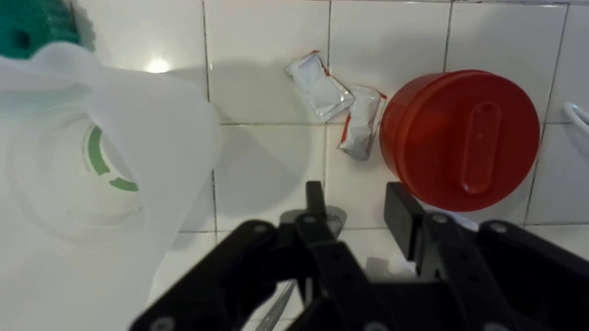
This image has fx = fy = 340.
Prompt: State how much farther from the camera point (543, 96) is than point (494, 291).
(A) 14.8 in
(B) 4.5 in
(C) 9.9 in
(D) 6.7 in
Response: C

Prompt: What's nearer the camera in this picture, point (418, 90) or point (555, 174)?
(A) point (418, 90)
(B) point (555, 174)
Response: A

Prompt: What is the distance between the camera and point (430, 108)?
(A) 44.3 in
(B) 10.5 in
(C) 91.1 in
(D) 21.6 in
Response: B

Prompt: Which of these two is further from the camera: point (239, 253), point (246, 56)?
(A) point (246, 56)
(B) point (239, 253)
Response: A

Prompt: Say how far point (246, 56) is from point (239, 253).
(A) 5.8 in
(B) 9.4 in
Response: B

Prompt: Measure point (494, 291) to point (430, 108), straight line.
(A) 8.2 in
(B) 4.0 in
Response: A

